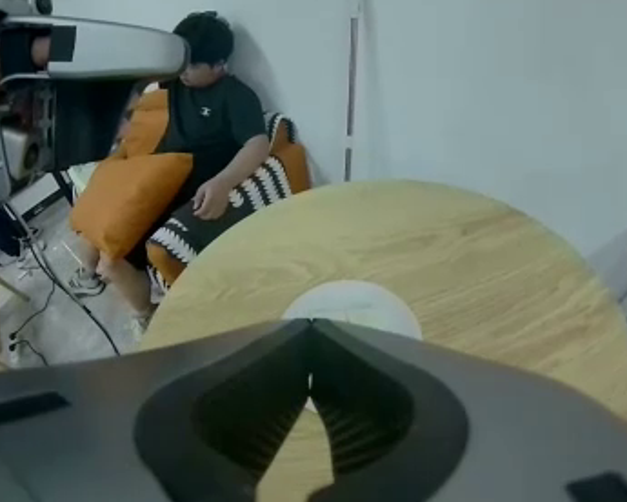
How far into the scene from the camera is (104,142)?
0.138 metres

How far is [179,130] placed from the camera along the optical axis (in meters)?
0.862

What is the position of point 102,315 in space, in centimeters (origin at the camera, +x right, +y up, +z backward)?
(-97.8, -34.3, -114.2)

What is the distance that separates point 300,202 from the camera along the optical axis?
18.06 inches

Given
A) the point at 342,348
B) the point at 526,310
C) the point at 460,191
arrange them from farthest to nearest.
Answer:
the point at 460,191, the point at 526,310, the point at 342,348

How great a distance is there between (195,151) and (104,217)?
349 millimetres

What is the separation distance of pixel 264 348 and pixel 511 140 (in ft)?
2.474

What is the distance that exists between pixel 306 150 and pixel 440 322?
32.85 inches

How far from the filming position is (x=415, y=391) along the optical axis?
67mm

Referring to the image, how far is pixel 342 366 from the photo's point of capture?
95 mm

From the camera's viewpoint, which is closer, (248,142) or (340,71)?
(340,71)

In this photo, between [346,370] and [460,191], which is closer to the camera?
[346,370]

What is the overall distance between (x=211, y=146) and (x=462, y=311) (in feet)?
2.823

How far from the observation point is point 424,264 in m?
0.336

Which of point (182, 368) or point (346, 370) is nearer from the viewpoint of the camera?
point (182, 368)

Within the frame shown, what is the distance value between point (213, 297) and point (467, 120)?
2.262 ft

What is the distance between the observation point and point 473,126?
593mm

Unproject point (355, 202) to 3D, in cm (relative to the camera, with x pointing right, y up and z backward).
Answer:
(6.8, 7.7, -43.9)

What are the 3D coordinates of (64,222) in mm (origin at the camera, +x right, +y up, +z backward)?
(-1866, 118, -1676)

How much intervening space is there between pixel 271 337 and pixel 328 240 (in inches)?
11.69

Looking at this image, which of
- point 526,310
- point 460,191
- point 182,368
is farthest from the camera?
point 460,191

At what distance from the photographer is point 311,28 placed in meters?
0.621

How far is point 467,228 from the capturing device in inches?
14.20
